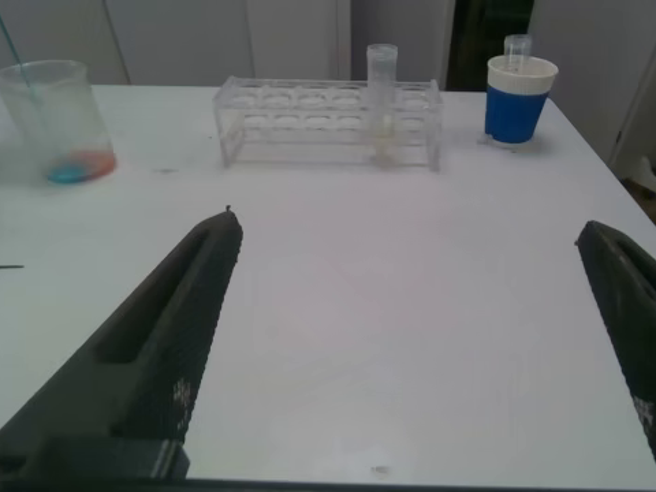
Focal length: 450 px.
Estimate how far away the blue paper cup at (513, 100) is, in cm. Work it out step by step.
Real size ≈ 6.4 cm
Edge pixels: (486, 99), (544, 102)
Size in pixels = √((544 − 486)² + (102 − 99)²) = 58 px
Depth = focal length × real size ÷ size in pixels = 450 × 6.4 ÷ 58 = 49.7 cm
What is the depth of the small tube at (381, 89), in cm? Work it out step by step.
Real size ≈ 9.2 cm
Edge pixels: (381, 44), (381, 137)
Size in pixels = 137 − 44 = 93 px
Depth = focal length × real size ÷ size in pixels = 450 × 9.2 ÷ 93 = 44.5 cm
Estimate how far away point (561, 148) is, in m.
0.539
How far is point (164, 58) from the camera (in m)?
1.352
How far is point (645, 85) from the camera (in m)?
1.443
